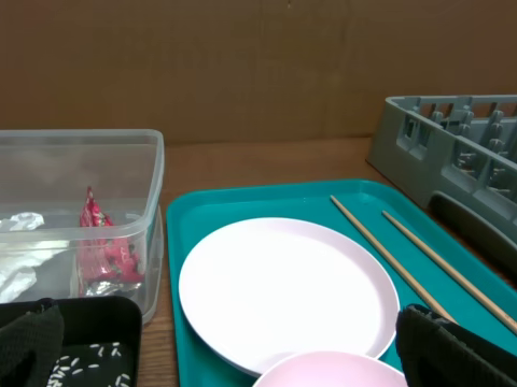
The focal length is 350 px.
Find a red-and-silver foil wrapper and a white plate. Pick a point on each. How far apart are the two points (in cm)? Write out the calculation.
Red-and-silver foil wrapper: pixel (107, 257), depth ≈ 23.7 cm
White plate: pixel (289, 290), depth ≈ 31.7 cm
Difference across the image ≈ 14.4 cm
Depth difference = 31.7 - 23.7 = 8.0 cm
Straight-line distance = √(difference across the image² + depth difference²) = √(14.4² + 8.0²) = 16.5 cm
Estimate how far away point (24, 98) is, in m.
0.529
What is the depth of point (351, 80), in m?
0.600
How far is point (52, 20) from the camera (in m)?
0.482
